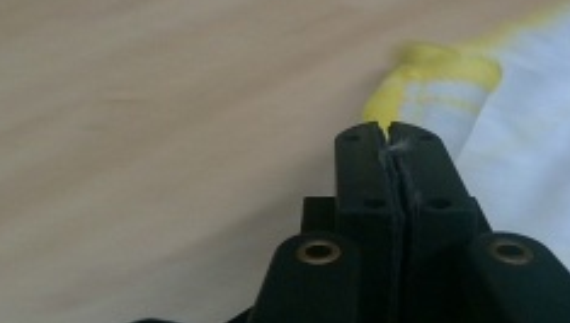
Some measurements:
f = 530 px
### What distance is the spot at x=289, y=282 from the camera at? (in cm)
Roughly 6.8cm from the viewpoint.

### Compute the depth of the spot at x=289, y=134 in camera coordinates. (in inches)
Roughly 7.3in.

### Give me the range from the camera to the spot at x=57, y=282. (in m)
Maybe 0.162m.

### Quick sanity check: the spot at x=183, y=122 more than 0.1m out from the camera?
Yep

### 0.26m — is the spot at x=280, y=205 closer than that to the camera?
Yep

